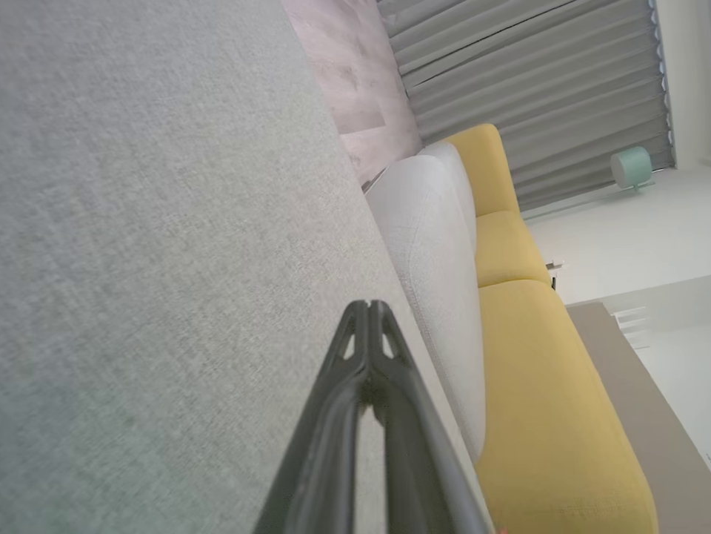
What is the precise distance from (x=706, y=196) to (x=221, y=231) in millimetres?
3312

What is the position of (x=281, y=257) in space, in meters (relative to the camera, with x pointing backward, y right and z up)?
(-0.207, -0.042, 0.005)

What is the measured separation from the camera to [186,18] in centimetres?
19.7

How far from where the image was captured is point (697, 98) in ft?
8.926

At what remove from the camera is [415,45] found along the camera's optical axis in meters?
3.221

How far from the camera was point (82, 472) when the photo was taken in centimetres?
10.0

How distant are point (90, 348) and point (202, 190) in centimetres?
8.4

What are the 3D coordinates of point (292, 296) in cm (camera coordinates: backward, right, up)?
(-20.5, -3.6, -1.7)

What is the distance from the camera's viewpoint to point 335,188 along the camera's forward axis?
309mm

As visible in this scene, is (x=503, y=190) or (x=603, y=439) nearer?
(x=603, y=439)

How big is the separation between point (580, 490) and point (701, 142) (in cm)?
350.9

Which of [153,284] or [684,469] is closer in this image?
[153,284]

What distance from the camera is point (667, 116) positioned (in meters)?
2.873

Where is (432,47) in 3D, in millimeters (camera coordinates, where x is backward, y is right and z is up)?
(-3192, 678, 1924)

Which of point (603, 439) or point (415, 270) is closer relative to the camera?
point (415, 270)

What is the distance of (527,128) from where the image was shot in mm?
3228

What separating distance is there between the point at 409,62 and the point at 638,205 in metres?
2.230

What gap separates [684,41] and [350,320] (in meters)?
3.968

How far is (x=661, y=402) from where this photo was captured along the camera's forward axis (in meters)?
1.125

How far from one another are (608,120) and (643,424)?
2910 mm

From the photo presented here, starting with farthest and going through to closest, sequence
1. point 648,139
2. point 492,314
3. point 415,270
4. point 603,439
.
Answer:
point 648,139 → point 492,314 → point 603,439 → point 415,270

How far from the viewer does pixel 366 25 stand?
8.272ft

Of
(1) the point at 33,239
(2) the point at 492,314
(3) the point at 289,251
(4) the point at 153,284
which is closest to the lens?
(1) the point at 33,239
